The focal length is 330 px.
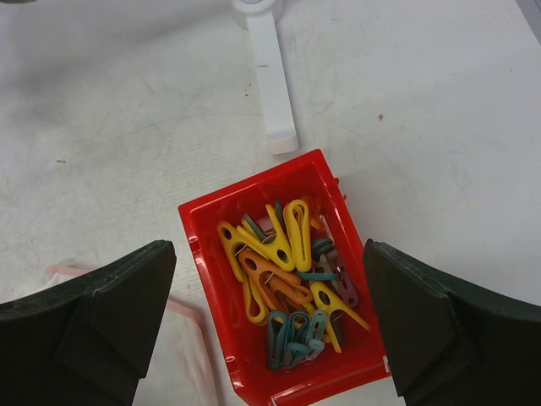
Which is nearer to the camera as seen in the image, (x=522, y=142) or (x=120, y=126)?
(x=522, y=142)

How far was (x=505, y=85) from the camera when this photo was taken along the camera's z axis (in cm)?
32.0

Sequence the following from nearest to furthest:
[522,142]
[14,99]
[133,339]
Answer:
[133,339] → [522,142] → [14,99]

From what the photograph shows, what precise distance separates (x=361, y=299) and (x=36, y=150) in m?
0.38

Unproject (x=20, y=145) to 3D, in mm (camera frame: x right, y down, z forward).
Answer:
(-287, -66, 381)

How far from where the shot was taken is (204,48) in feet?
1.23

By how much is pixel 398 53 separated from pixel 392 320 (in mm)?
313

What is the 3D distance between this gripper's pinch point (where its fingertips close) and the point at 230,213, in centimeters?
13.3

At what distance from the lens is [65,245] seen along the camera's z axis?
348 mm

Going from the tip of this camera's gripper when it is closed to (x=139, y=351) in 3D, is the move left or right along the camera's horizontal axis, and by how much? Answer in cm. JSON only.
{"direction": "left", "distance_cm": 4.2}

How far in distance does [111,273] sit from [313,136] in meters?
0.27

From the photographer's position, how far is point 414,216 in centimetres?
30.7

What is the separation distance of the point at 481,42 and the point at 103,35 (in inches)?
16.62

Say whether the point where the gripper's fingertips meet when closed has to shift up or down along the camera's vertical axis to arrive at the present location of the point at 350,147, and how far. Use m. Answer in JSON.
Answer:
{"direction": "up", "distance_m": 0.072}

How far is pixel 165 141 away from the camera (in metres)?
0.36

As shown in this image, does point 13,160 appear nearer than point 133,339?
No

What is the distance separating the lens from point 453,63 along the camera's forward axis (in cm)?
33.2

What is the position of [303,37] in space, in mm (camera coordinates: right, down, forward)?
(38, -179, 361)

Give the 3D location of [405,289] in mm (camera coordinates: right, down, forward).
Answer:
(43, 28, 104)

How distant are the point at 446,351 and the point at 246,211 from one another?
0.708 feet

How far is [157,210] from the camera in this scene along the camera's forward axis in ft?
1.12

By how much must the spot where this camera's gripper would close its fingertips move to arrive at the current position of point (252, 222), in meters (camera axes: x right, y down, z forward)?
(-0.011, -0.001, 0.137)

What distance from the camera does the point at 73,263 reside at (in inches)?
13.47

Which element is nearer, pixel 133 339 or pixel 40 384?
pixel 40 384

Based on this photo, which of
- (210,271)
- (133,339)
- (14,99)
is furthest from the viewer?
(14,99)

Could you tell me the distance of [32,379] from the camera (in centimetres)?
6.5

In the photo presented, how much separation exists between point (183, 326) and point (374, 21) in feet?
1.21
